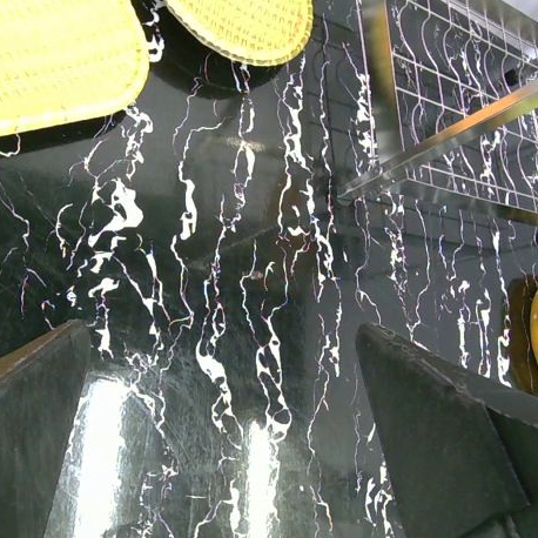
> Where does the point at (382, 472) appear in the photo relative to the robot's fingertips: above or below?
below
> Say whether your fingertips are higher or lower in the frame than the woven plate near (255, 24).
lower
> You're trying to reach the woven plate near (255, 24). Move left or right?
right
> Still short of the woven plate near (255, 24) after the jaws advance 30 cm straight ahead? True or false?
true
